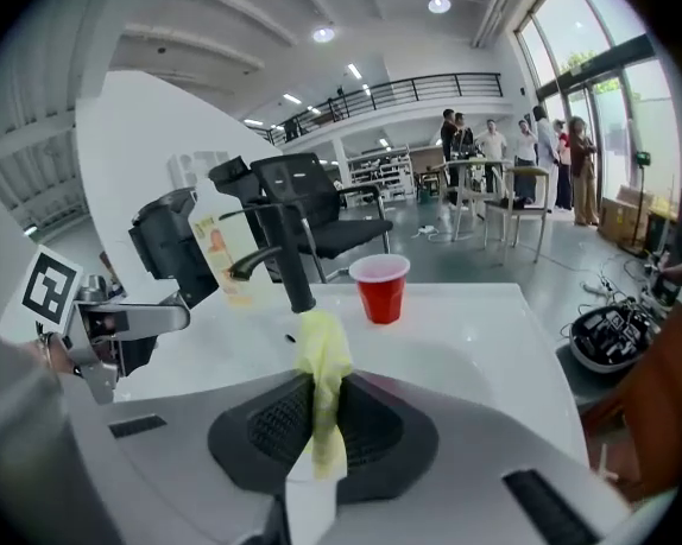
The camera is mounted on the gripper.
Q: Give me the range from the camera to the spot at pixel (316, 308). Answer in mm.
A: 299 mm.
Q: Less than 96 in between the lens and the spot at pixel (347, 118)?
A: No.
